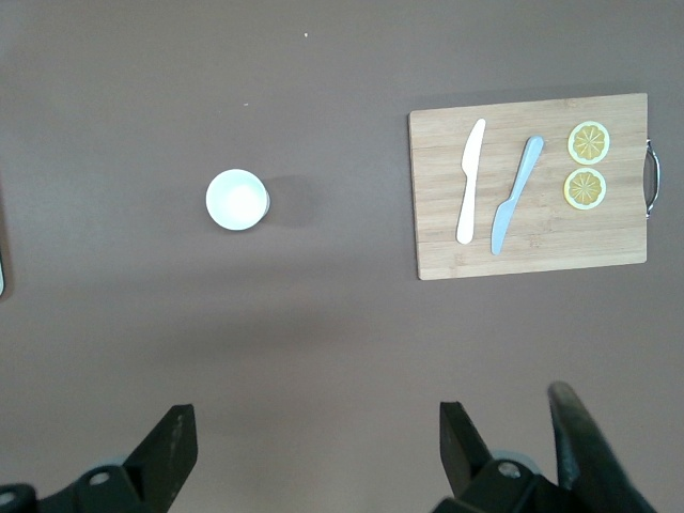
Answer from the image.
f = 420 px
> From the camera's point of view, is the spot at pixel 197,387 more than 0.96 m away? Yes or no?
no
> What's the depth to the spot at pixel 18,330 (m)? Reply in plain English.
It's about 0.621 m away.
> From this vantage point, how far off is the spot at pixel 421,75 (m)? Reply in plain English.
I'd estimate 0.577 m.
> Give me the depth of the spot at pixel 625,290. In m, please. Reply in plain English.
It's about 0.606 m away.
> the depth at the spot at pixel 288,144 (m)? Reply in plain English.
It's about 0.589 m away.
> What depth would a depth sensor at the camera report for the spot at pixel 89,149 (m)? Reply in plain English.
The camera is 0.592 m from the spot at pixel 89,149.
